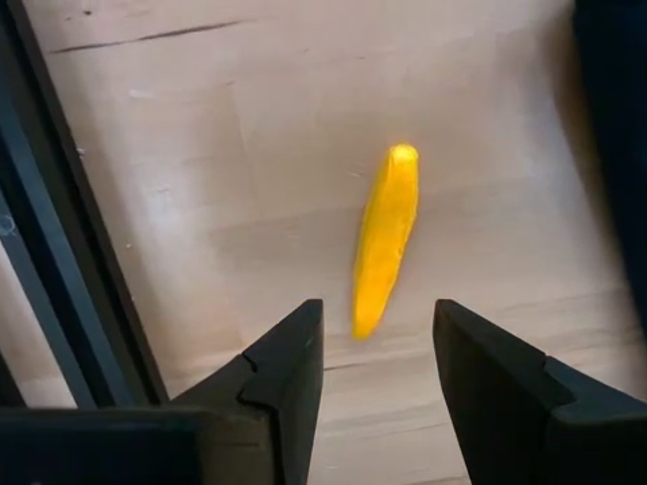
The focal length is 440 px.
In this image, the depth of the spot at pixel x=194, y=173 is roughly 14.1 cm.
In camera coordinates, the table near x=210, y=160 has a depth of 14.0 cm.
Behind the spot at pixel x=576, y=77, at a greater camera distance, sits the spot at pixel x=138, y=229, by 2.1 cm.
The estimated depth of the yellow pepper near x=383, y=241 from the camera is 13.9 cm.
